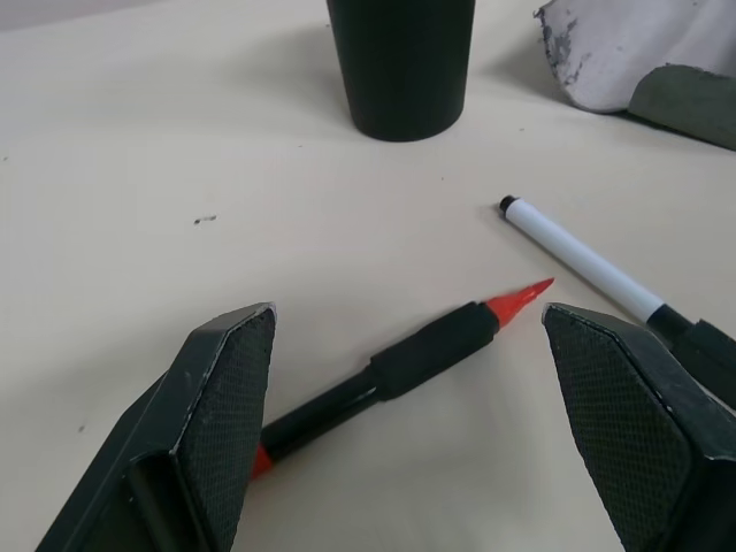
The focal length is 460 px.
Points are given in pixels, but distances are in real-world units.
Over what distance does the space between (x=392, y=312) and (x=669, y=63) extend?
17.4 cm

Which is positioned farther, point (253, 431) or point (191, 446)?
point (253, 431)

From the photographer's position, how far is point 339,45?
0.666 feet

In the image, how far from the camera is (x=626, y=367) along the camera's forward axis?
0.233ft

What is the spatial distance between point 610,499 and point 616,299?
3.58 inches

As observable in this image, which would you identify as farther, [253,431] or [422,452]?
[422,452]

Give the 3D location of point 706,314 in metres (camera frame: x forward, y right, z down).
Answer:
(0.147, 0.111, 0.012)

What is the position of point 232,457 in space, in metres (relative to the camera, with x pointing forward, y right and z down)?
(0.073, -0.022, 0.029)

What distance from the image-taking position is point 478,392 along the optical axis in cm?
13.8

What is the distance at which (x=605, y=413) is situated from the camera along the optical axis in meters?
0.078

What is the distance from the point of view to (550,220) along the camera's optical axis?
0.553ft

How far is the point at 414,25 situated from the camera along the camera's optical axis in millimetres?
179

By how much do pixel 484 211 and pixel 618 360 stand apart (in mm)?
119

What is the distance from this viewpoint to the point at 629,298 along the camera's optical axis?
14.8cm

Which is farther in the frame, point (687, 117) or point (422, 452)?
point (687, 117)

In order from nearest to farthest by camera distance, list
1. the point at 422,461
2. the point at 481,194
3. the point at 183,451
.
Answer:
the point at 183,451 < the point at 422,461 < the point at 481,194

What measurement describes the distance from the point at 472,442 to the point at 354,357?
0.045m

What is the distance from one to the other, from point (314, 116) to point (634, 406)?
213mm

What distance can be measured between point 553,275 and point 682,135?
10.9 centimetres

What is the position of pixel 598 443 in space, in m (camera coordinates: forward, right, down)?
(0.080, 0.041, 0.030)

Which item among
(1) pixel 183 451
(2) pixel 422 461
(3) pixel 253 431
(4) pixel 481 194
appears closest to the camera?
(1) pixel 183 451

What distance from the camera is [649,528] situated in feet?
0.216

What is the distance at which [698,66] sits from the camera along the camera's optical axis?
0.214 m
